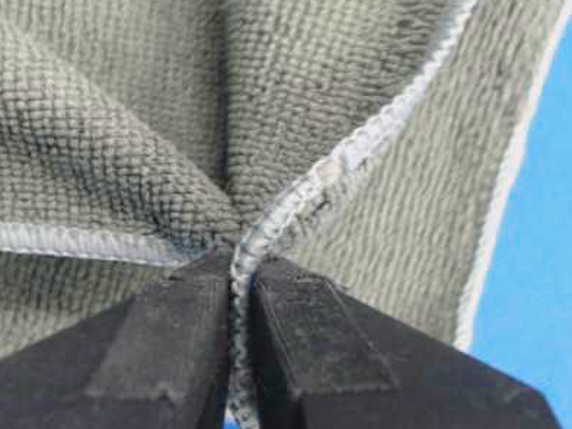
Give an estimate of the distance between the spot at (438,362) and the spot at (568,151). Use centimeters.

13.4 centimeters

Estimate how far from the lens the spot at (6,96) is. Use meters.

0.167 meters

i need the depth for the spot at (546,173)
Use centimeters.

21.2 centimeters

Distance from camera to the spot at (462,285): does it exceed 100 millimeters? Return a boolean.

True

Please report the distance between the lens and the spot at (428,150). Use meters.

0.197 meters

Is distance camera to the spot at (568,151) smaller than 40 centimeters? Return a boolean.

True

